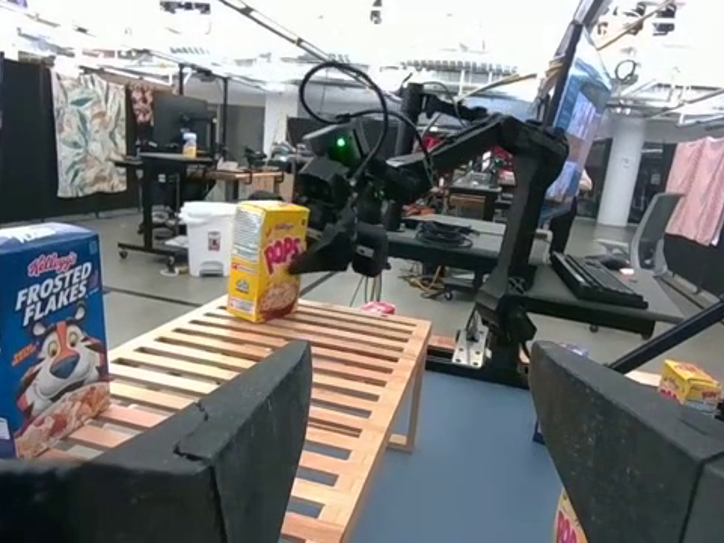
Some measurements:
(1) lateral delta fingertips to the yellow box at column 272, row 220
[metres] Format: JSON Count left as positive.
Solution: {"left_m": 0.121}
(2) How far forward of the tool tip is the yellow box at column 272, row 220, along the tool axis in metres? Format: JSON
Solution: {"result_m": 0.397}
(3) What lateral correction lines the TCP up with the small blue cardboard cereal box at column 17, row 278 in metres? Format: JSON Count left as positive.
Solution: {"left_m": 0.200}
